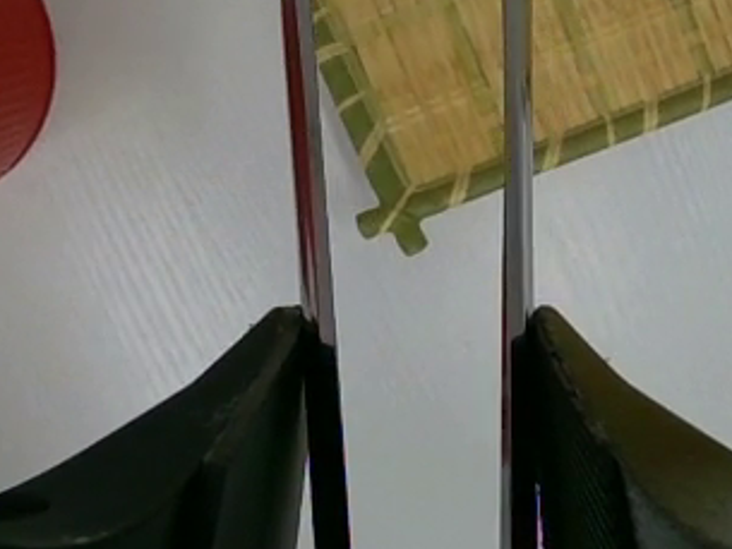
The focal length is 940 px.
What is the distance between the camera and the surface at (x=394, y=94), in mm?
299 millimeters
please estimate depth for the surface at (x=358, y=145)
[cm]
29.8 centimeters
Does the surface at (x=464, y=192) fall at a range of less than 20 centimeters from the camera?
No
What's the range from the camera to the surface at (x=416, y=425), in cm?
34.6 centimeters
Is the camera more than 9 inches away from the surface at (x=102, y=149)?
Yes
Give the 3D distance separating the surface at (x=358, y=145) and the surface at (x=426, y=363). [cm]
8.6 centimeters
